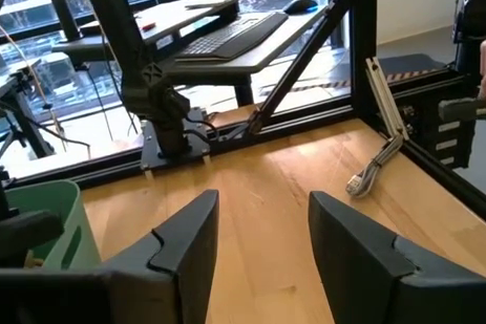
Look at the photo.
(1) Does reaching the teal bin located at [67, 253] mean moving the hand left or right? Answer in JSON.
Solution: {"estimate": "left"}
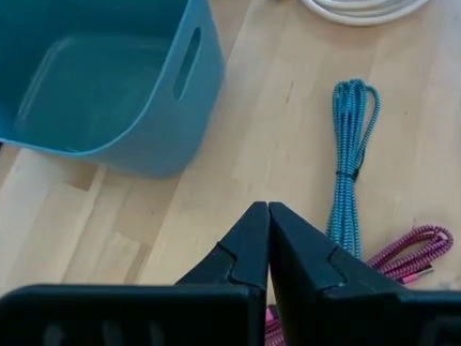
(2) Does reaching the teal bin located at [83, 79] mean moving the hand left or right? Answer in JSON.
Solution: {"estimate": "left"}
